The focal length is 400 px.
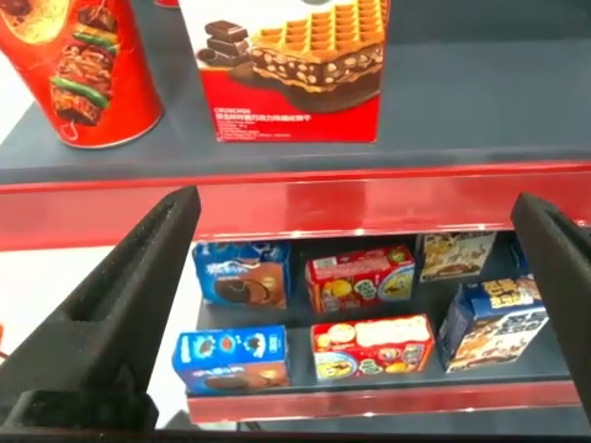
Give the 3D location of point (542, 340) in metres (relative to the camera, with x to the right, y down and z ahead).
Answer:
(0.329, 0.158, 0.509)

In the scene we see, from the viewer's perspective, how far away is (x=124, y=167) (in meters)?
0.231

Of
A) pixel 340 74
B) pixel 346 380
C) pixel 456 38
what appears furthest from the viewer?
pixel 346 380

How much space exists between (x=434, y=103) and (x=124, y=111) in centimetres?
18.3

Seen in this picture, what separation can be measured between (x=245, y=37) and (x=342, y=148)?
7.6 cm

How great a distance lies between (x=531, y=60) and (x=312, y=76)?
0.592 feet

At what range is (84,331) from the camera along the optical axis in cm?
7.8

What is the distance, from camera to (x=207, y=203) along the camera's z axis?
22.9 centimetres

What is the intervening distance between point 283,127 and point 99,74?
0.099 metres

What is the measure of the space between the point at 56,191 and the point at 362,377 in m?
0.406

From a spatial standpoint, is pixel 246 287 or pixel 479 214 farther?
pixel 246 287

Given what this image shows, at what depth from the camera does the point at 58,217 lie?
233 millimetres

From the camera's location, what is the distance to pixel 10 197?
0.229 metres

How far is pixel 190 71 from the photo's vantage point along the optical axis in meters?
0.287

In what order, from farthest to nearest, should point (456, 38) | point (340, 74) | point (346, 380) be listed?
point (346, 380) → point (456, 38) → point (340, 74)

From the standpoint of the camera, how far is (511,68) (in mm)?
269

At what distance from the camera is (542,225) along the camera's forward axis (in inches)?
4.08

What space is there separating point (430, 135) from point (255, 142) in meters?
0.100

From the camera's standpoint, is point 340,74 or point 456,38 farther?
point 456,38

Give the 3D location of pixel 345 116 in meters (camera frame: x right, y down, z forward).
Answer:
(0.027, -0.056, 0.215)

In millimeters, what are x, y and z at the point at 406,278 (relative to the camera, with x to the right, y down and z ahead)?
(151, 77, 535)

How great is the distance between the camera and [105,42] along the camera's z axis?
20.7 centimetres
